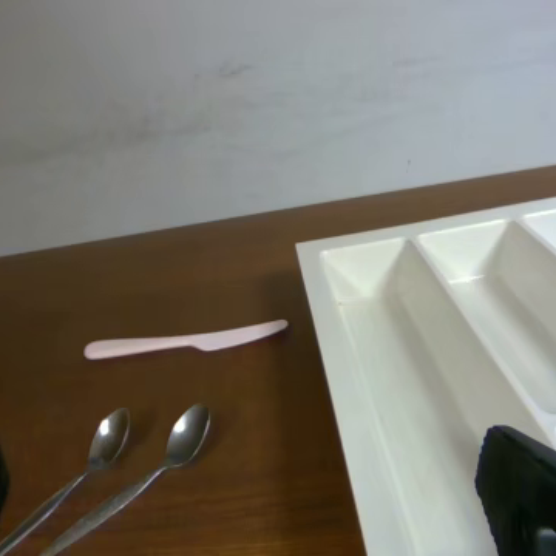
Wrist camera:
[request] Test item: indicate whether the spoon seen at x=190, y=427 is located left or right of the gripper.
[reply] left
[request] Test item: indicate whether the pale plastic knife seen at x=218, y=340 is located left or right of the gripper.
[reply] left
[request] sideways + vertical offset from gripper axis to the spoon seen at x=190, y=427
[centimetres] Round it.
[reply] left 3 centimetres / down 15 centimetres
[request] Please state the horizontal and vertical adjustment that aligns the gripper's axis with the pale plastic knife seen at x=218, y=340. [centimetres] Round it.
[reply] left 2 centimetres / down 15 centimetres
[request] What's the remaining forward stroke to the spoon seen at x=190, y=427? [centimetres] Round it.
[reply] 17 centimetres
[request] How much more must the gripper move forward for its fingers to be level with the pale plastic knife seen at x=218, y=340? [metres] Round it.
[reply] 0.28 metres
